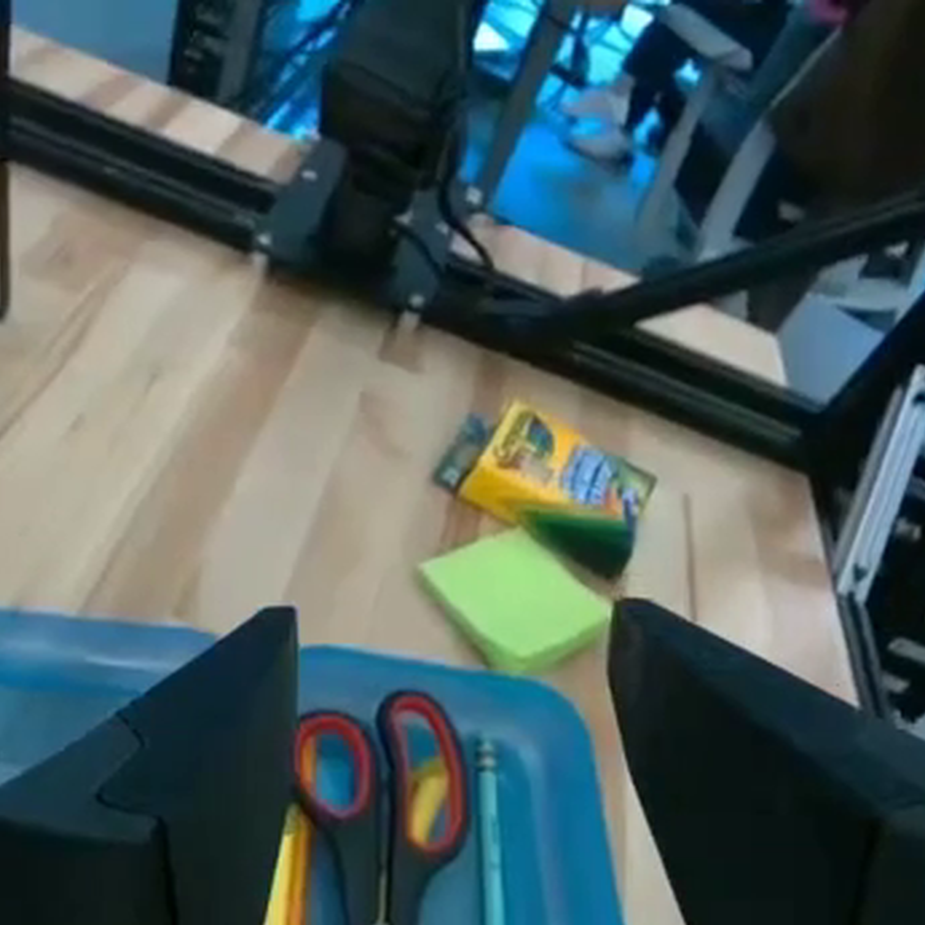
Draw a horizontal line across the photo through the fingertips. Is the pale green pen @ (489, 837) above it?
no
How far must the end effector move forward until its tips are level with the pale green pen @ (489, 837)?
7.5 in
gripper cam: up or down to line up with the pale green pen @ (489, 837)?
down
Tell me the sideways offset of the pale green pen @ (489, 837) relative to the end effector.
right by 1.5 in
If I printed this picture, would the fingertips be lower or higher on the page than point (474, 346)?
lower
